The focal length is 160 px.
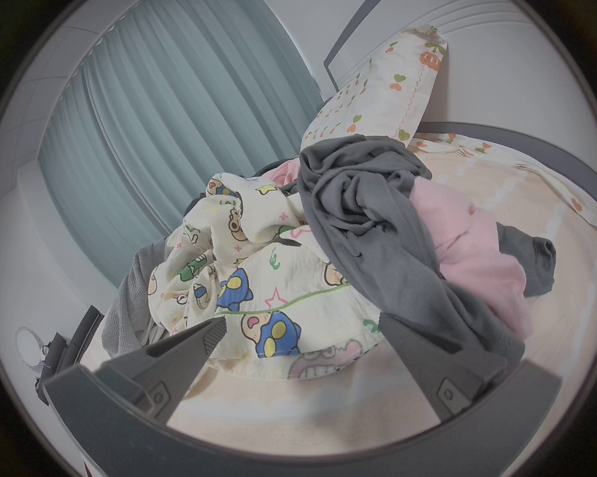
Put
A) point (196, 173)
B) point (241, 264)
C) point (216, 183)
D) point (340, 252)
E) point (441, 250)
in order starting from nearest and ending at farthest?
1. point (441, 250)
2. point (340, 252)
3. point (241, 264)
4. point (216, 183)
5. point (196, 173)

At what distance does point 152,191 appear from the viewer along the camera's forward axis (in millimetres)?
1047

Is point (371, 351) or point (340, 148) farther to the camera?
point (340, 148)

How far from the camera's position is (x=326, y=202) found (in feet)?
0.365

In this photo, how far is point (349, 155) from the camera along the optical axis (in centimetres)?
11.7

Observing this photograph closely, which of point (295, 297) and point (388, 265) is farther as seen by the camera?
point (295, 297)

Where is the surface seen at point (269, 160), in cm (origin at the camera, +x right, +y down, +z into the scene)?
(-21.6, -60.1, 114.3)

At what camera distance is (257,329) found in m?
0.116

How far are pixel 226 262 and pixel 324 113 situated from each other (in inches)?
28.90

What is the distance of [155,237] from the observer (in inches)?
48.89

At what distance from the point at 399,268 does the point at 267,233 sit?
11.7 centimetres

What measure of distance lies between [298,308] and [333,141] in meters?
0.142

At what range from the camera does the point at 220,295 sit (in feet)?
0.433

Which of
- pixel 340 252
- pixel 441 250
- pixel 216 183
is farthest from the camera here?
pixel 216 183

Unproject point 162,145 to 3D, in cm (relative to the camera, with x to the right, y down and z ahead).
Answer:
(-104.7, -72.1, 90.1)

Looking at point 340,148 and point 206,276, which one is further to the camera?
point 206,276

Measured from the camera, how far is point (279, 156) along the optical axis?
116.9cm

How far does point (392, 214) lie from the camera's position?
0.080m

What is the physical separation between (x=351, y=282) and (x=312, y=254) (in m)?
0.040

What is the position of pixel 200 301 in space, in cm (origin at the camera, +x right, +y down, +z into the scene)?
(-9.5, 6.1, 13.6)

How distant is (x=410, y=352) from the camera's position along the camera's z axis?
0.053 m

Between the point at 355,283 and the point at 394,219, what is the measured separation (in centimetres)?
4.7

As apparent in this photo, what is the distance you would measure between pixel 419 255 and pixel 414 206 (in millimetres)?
27
